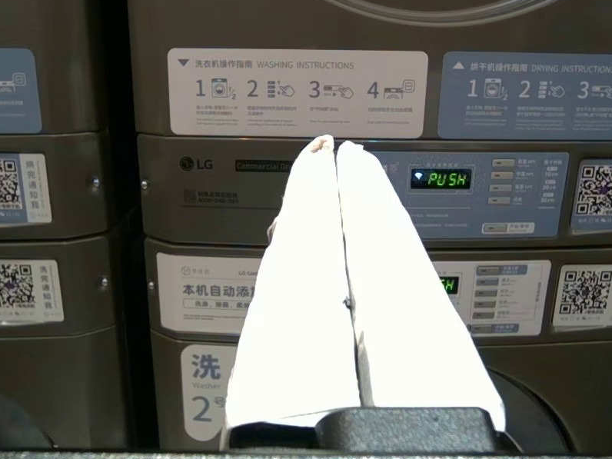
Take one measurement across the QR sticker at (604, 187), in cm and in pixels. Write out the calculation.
Physical size ≈ 6.3 cm
Endpoints: (604, 215), (605, 164)
Apparent size = √((605 − 604)² + (215 − 164)²) = 51 px
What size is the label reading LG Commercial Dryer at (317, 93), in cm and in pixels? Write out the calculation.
Physical size ≈ 28.6 cm
Endpoints: (169, 91), (425, 95)
Apparent size = √((425 − 169)² + (95 − 91)²) = 256 px
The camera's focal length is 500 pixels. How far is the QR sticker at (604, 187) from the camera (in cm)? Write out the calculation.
Depth = focal length × physical size / apparent size = 500 × 6.3 / 51 = 61.8 cm
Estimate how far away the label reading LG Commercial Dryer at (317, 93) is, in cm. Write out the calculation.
Depth = focal length × physical size / apparent size = 500 × 28.6 / 256 = 55.9 cm
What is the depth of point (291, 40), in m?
0.545
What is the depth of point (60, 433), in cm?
69.3
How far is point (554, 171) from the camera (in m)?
0.585
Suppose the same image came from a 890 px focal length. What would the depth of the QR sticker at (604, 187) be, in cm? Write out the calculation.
Depth = focal length × physical size / apparent size = 890 × 6.3 / 51 = 109.9 cm
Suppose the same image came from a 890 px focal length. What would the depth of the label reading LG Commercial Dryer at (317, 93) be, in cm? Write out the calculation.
Depth = focal length × physical size / apparent size = 890 × 28.6 / 256 = 99.4 cm
